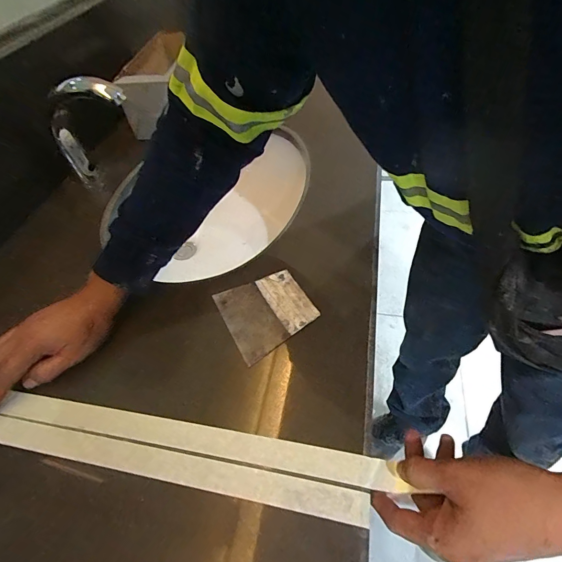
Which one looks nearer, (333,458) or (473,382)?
(333,458)

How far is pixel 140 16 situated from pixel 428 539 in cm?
138.2

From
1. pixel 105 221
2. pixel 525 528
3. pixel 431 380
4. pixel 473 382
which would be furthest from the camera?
pixel 473 382

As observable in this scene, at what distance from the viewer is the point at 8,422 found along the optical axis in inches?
14.15

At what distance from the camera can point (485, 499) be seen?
0.761ft

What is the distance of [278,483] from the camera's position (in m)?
0.30

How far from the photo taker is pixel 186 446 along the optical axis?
13.08 inches

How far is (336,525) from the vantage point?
0.912 ft

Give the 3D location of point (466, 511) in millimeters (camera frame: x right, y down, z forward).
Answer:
(125, 155, 235)

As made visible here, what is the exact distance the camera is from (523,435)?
0.58 metres

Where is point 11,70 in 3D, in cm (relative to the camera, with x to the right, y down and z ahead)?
(-47.4, -37.1, 61.2)

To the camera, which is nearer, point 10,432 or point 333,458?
point 333,458

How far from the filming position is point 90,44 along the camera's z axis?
90.2 centimetres

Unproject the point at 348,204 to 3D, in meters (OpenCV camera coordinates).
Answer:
(0.101, -0.114, 0.520)

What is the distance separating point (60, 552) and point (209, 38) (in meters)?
0.55

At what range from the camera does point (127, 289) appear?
1.348 ft

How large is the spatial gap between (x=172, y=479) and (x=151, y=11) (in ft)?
4.26

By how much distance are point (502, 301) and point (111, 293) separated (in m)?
0.39

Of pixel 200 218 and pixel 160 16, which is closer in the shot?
pixel 200 218

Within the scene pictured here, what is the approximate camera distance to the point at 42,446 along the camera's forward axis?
0.34 metres

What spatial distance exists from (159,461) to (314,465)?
14.4cm

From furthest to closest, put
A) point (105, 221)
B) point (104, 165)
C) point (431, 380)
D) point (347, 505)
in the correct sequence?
point (431, 380) → point (104, 165) → point (105, 221) → point (347, 505)

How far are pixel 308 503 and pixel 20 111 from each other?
33.10 inches
